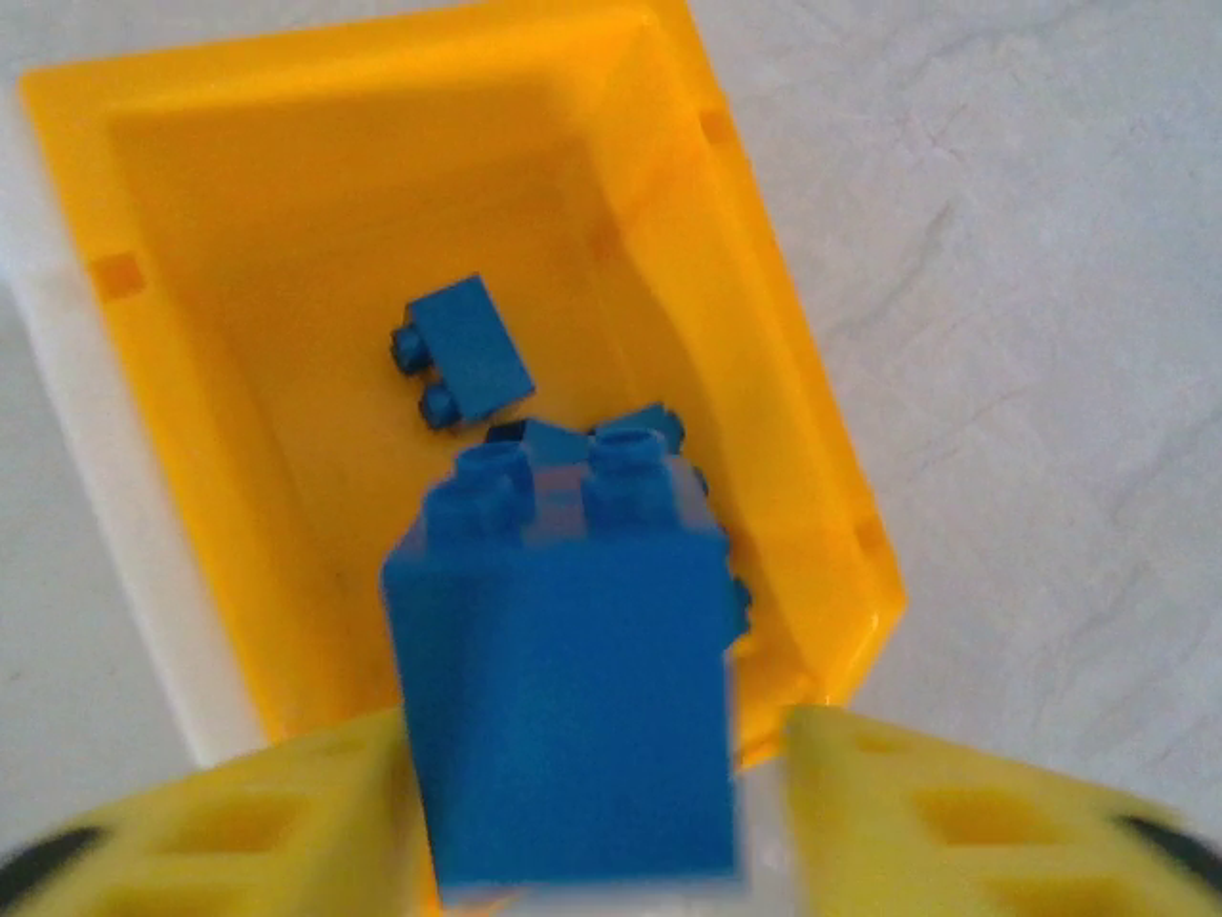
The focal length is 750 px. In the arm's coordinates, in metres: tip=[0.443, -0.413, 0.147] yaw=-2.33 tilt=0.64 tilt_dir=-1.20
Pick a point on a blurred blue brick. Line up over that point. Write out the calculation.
Blurred blue brick: pixel (564, 652)
Where the gripper would land: (606, 744)
Error right in the picture ≈ -0.010 m
Error up in the picture ≈ 0.013 m
Picture right, in the arm's axes = (cos(yaw), sin(yaw)) = (cos(-2.33), sin(-2.33)) = (-0.688, -0.725)
Picture up, in the arm's axes = (-sin(yaw), cos(yaw)) = (0.725, -0.688)
Move = error right × picture right + error up × picture up = -0.010 × (-0.688, -0.725) + 0.013 × (0.725, -0.688) = (0.016, -0.002) m
Goal = tip + move = (0.443, -0.413) + (0.016, -0.002) = (0.459, -0.415) m
Distance to move = √(0.016² + (-0.002)²) = 0.016 m
Lined up before moving (within 0.02 m)? 0.016 < 0.02, so yes
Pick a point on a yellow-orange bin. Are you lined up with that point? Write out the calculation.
Yellow-orange bin: pixel (802, 383)
Where the gripper would land: (606, 744)
Error right in the picture ≈ 0.054 m
Error up in the picture ≈ 0.057 m
Picture right, in the arm's axes = (cos(yaw), sin(yaw)) = (cos(-2.33), sin(-2.33)) = (-0.688, -0.725)
Picture up, in the arm's axes = (-sin(yaw), cos(yaw)) = (0.725, -0.688)
Move = error right × picture right + error up × picture up = 0.054 × (-0.688, -0.725) + 0.057 × (0.725, -0.688) = (0.004, -0.078) m
Goal = tip + move = (0.443, -0.413) + (0.004, -0.078) = (0.447, -0.491) m
Distance to move = √(0.004² + (-0.078)²) = 0.078 m
Lined up (within 0.02 m)? 0.078 ≥ 0.02, so no
